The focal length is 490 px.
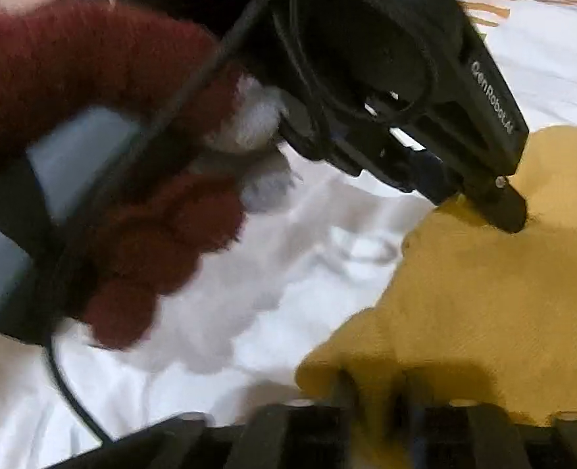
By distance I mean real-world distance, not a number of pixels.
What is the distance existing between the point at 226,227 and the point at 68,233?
42mm

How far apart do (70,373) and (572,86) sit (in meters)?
0.42

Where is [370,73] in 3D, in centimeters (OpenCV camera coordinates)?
(2.1, -4.4, 12.6)

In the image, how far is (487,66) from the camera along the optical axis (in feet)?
0.38

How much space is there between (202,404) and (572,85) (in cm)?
38.8

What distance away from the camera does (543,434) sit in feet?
0.26

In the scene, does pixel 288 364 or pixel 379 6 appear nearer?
pixel 379 6

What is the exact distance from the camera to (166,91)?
0.11 meters

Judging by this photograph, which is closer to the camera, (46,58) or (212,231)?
(46,58)

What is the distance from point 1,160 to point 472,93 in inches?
4.66

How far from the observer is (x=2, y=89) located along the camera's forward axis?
96mm

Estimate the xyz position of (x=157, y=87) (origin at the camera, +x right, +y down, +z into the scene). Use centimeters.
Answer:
(-3.1, -3.4, 10.8)

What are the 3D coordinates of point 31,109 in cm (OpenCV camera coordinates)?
(-6.1, -2.9, 10.2)

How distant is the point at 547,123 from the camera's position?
0.998 ft

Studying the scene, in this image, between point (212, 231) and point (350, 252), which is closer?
point (212, 231)

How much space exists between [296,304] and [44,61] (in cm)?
15.0

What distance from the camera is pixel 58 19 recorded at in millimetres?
99

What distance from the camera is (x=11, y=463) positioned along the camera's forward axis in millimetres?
176

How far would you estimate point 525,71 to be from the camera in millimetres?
398

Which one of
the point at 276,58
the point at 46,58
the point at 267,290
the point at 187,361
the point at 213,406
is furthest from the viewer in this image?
the point at 267,290

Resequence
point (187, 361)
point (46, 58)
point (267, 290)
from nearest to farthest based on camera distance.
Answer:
point (46, 58) → point (187, 361) → point (267, 290)

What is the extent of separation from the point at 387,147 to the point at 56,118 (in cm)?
13.9

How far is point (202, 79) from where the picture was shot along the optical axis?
0.11 m
